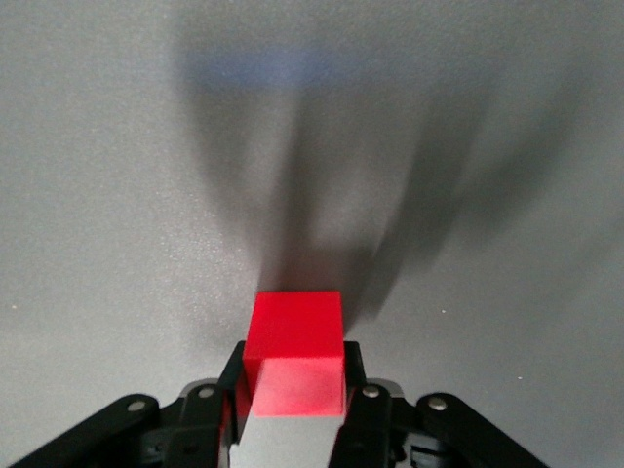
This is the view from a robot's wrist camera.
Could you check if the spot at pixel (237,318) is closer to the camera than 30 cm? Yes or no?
Yes.
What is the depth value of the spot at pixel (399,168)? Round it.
13 cm from the camera.
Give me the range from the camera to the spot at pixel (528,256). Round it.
Depth: 15 cm.
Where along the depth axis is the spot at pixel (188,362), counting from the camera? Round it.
Maybe 19 cm.
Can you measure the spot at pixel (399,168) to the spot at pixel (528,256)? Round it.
Somewhere around 7 cm.
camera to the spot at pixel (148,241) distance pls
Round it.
It's about 15 cm away.
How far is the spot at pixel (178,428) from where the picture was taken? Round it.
That's 9 cm.
